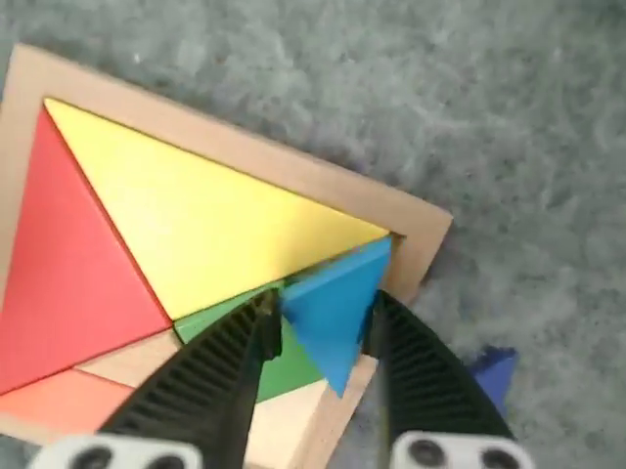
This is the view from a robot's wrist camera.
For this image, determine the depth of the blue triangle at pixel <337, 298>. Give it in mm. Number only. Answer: 118
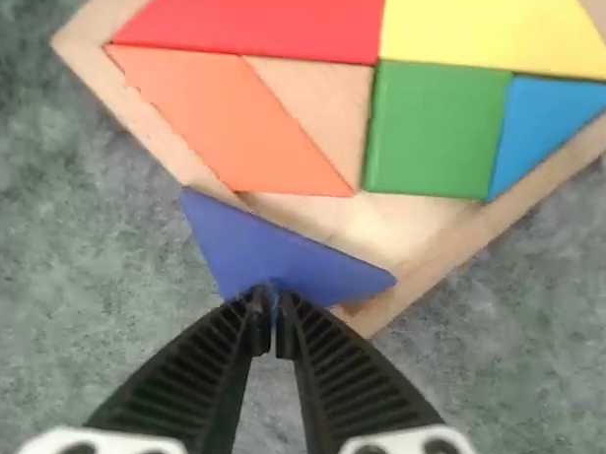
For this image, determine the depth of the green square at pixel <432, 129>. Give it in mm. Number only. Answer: 121
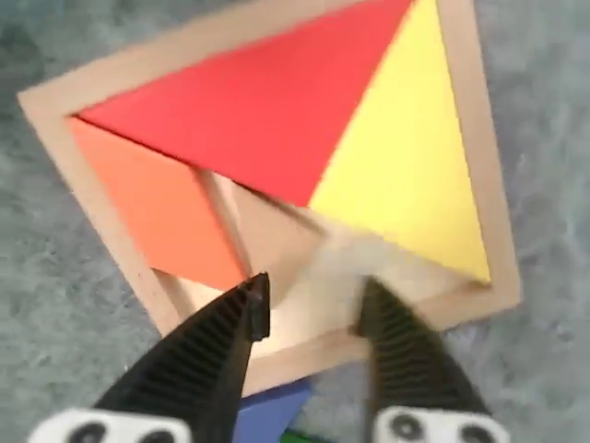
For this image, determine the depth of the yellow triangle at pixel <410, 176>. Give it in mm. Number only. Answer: 126
